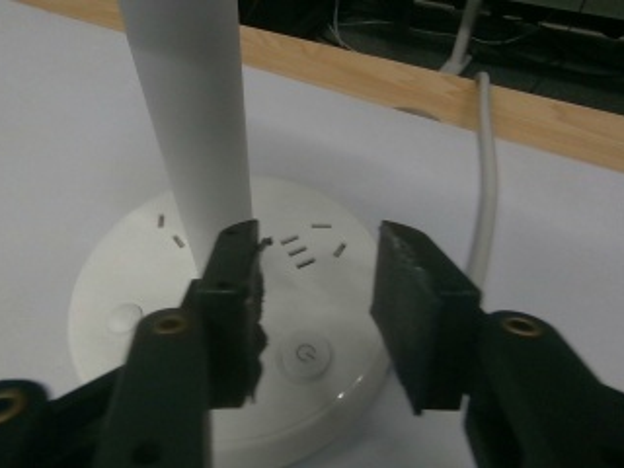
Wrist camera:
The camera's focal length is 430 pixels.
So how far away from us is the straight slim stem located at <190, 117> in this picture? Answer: Approximately 0.09m
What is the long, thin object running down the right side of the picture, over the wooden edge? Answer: It is a light-coloured cable.
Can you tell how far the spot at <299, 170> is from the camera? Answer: Approximately 0.24m
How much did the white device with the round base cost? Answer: The photo doesn't show its price, so I can't tell.
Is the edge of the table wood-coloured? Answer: Yes, it is.
